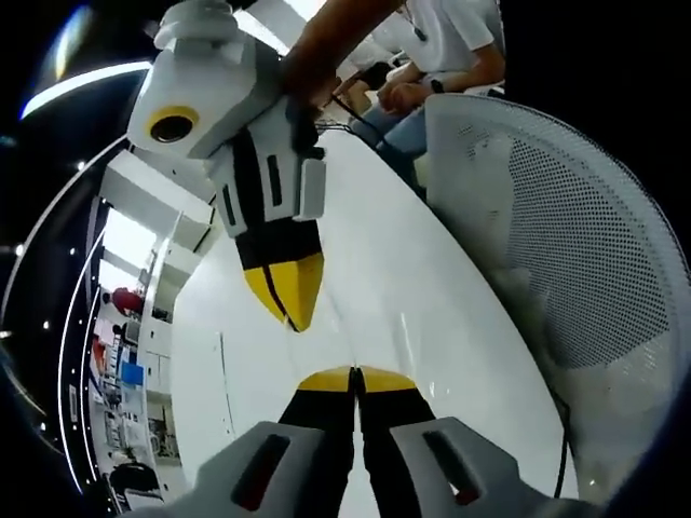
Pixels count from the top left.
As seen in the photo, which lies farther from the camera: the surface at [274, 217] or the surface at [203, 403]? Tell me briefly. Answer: The surface at [203, 403] is farther.
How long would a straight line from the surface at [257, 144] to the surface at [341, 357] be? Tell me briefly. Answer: Roughly 293 millimeters in a straight line.
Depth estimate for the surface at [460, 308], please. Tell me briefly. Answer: 248 millimeters.
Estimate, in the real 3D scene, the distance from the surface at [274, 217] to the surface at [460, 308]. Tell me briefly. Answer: I'd say 233 millimeters.
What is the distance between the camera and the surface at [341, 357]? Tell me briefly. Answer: It's 311 millimeters away.
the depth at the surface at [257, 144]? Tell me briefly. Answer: Roughly 104 millimeters.
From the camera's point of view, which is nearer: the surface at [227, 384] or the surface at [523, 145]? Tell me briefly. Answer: The surface at [523, 145], by the look of it.
